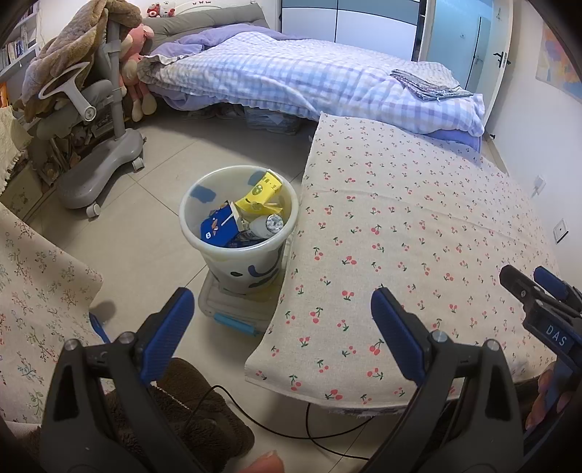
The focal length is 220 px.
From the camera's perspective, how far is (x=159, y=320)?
7.6 cm

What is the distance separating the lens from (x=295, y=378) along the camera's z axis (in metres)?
0.185

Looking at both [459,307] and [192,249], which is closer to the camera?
[459,307]

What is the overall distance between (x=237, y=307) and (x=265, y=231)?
0.190 meters

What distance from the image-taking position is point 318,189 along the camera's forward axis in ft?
1.139

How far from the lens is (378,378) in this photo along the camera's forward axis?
0.171m

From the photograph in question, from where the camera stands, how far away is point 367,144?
425 millimetres

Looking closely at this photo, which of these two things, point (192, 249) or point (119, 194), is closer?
point (192, 249)

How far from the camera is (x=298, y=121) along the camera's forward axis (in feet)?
3.386

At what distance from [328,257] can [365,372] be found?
144 mm

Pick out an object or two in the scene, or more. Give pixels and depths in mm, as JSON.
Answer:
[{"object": "blue carton", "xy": [218, 227], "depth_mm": 357}, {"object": "yellow carton", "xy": [260, 192], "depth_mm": 298}, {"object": "white bin", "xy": [238, 250], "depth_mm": 281}, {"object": "table", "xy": [418, 226], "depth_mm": 292}, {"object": "bottle", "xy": [267, 226], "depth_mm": 304}]

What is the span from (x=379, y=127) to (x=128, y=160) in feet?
3.438

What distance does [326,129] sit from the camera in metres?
0.480

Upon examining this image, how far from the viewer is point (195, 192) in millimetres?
355

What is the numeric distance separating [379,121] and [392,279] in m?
0.471

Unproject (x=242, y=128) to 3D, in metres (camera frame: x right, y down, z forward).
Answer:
(-0.213, -0.534, 1.091)

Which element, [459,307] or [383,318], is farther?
[459,307]

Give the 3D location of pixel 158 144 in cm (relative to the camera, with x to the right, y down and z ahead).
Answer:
(-67.9, -46.7, 103.0)
